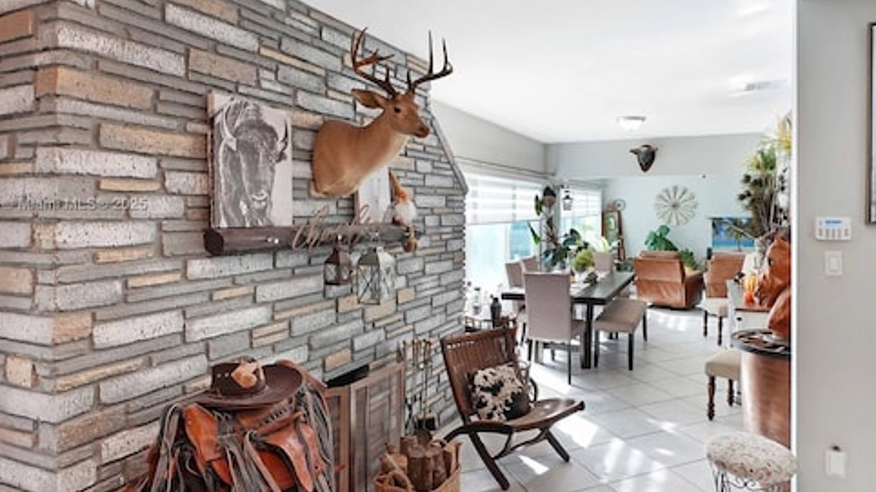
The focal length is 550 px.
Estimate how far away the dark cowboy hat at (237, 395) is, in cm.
156.8
